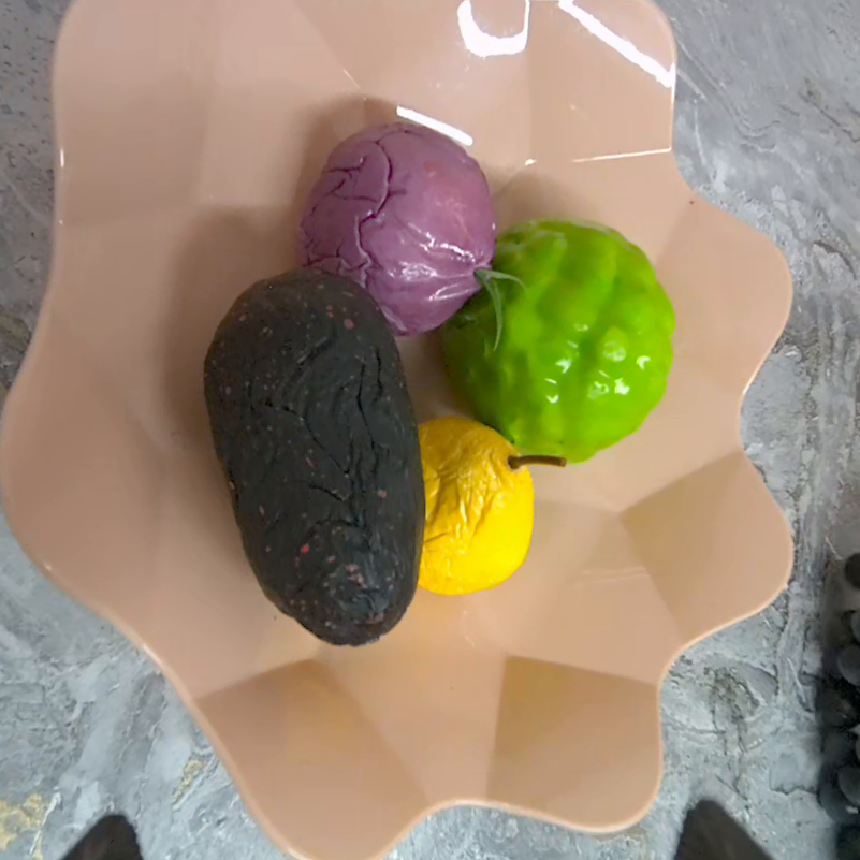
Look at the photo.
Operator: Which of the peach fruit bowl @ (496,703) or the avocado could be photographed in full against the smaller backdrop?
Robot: The avocado.
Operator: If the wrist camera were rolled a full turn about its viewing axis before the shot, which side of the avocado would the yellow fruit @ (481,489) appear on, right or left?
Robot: Right.
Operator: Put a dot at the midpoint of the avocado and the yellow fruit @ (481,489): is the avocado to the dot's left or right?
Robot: Left.
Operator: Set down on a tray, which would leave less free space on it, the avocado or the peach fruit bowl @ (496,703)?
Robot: The peach fruit bowl.
